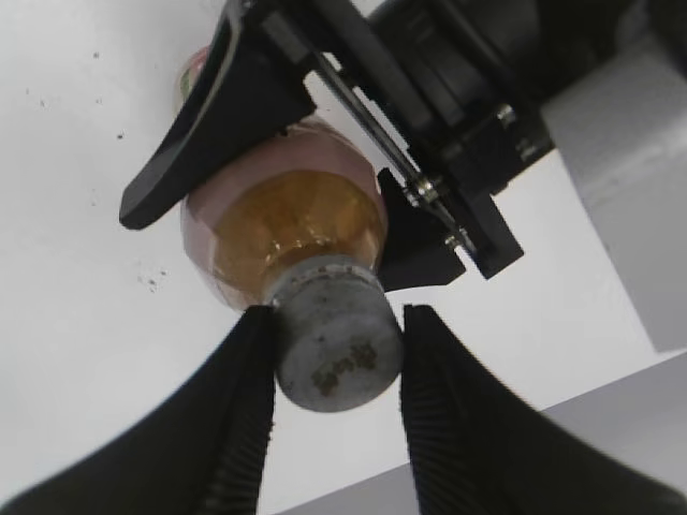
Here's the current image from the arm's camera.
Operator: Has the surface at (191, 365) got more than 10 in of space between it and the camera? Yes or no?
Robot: Yes
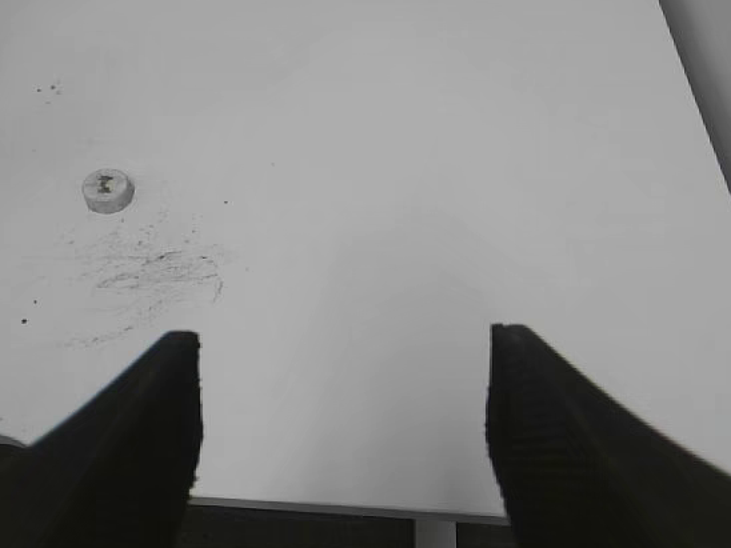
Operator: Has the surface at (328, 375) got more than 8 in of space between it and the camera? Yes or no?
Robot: Yes
